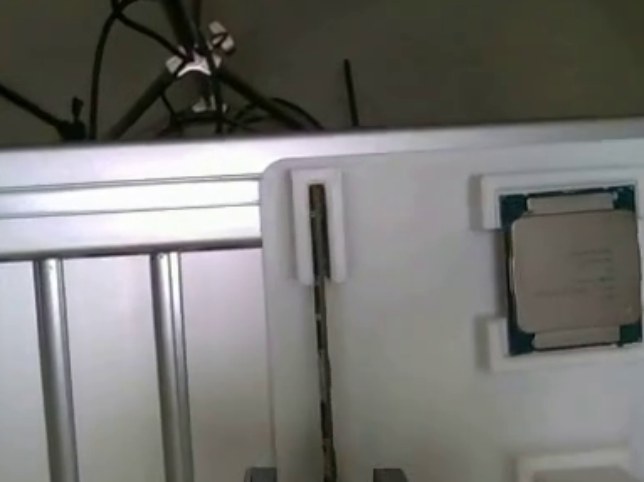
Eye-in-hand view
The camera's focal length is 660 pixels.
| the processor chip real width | 0.04 m. |
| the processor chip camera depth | 0.21 m. |
